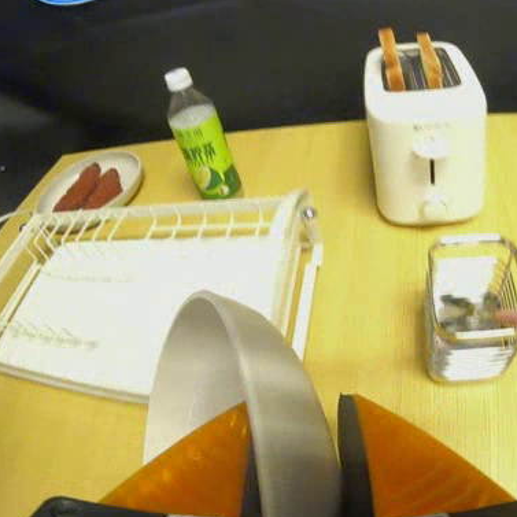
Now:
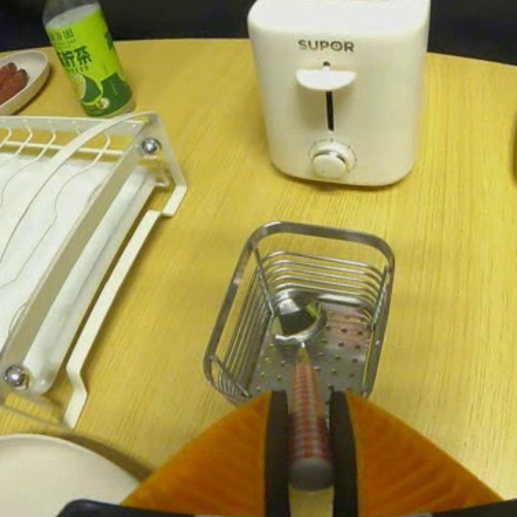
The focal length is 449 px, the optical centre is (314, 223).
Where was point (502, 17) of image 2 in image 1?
[508, 75]
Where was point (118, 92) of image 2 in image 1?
[234, 179]
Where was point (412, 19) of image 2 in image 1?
[477, 97]
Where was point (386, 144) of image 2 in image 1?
[470, 188]
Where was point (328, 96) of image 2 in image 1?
[431, 160]
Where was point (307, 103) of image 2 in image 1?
[417, 167]
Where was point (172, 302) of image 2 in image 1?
[351, 321]
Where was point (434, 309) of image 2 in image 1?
out of view
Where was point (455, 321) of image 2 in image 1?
out of view
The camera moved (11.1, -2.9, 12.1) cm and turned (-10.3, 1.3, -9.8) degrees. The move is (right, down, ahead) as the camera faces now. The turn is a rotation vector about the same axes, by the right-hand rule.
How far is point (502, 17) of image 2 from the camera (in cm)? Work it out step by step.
Match in image 1: (508, 75)
Lens distortion: too large to triangulate
Estimated depth ≈ 53.4 cm
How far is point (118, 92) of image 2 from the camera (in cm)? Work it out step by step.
Match in image 1: (234, 179)
Lens distortion: too large to triangulate
Estimated depth ≈ 42.2 cm
